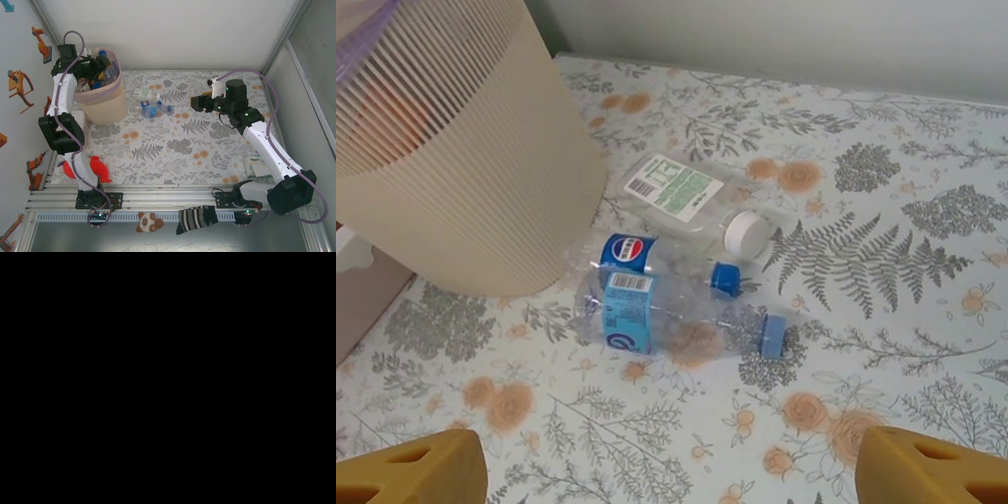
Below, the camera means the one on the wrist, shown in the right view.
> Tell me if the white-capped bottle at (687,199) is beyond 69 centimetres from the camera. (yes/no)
no
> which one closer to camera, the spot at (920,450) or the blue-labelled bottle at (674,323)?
the spot at (920,450)
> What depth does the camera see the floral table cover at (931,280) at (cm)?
about 39.5 centimetres
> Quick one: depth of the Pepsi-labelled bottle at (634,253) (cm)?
about 43.3 centimetres
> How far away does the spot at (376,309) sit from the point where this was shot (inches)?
about 22.8 inches
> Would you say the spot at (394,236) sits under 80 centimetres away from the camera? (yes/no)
yes
